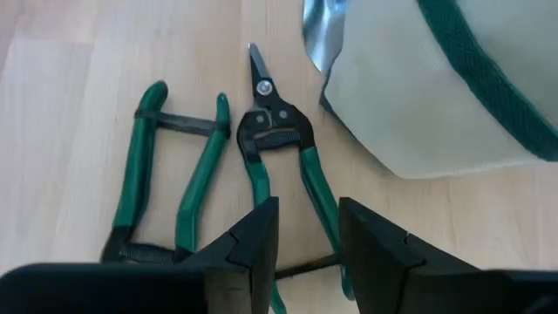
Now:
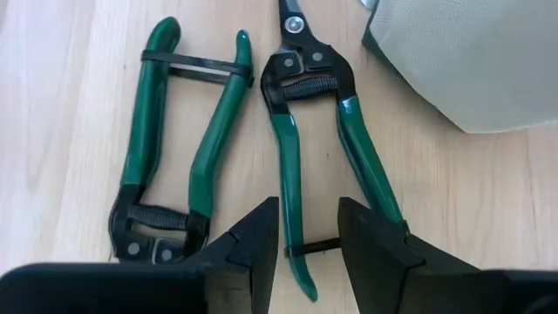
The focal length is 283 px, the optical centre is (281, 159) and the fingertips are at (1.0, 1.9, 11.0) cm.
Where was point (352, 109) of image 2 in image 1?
[312, 157]
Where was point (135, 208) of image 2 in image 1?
[126, 246]
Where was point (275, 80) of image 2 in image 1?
[249, 133]
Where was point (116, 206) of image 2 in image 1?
[107, 246]
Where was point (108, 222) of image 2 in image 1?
[100, 260]
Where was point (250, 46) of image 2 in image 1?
[228, 106]
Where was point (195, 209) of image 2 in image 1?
[181, 245]
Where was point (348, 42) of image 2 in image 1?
[308, 104]
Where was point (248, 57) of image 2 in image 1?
[227, 114]
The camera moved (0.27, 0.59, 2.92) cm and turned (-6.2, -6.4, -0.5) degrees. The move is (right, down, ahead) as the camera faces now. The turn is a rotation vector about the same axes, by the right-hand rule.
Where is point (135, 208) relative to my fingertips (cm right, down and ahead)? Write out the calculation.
Same point in image 1: (126, 246)
Lens distortion: small
With the camera's turn undone = (126, 246) rotated by (6.2, 6.4, 0.5) degrees = (168, 209)
Disparity in x = 168 − 135 = 33 px
Pixels from centre = 168 − 281 = -113 px
Depth = (focal length × move right − pixels from centre × move ahead) / disparity = (283 × 0.27 − (-113) × 2.92) / 33 = (76.41 − (-329.96)) / 33 = 406.37 / 33 = 12.3 cm
Right of the camera = (x − centre x) × depth / focal length = (135 − 281) × 12.3 / 283 = -6.3 cm
Down from the camera = (y − centre y) × depth / focal length = (208 − 159) × 12.3 / 283 = 2.1 cm
Offset = (right, down, depth) − fingertips = (-6.3, 2.1, 12.3) − (1.0, 1.9, 11.0) = (-7.3, 0.2, 1.3) cm
Would closing now pinch that exact spot? no
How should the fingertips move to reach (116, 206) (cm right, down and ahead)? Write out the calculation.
Same point in image 1: (107, 246)
Lens distortion: small
With the camera's turn undone = (107, 246) rotated by (6.2, 6.4, 0.5) degrees = (151, 208)
Disparity in x = 151 − 116 = 35 px
Pixels from centre = 151 − 281 = -130 px
Depth = (focal length × move right − pixels from centre × move ahead) / disparity = (283 × 0.27 − (-130) × 2.92) / 35 = (76.41 − (-379.6)) / 35 = 456.01 / 35 = 13.0 cm
Right of the camera = (x − centre x) × depth / focal length = (116 − 281) × 13.0 / 283 = -7.6 cm
Down from the camera = (y − centre y) × depth / focal length = (206 − 159) × 13.0 / 283 = 2.2 cm
Offset = (right, down, depth) − fingertips = (-7.6, 2.2, 13.0) − (1.0, 1.9, 11.0) = (-8.6, 0.3, 2.0) cm
Would closing now pinch that exact spot? no
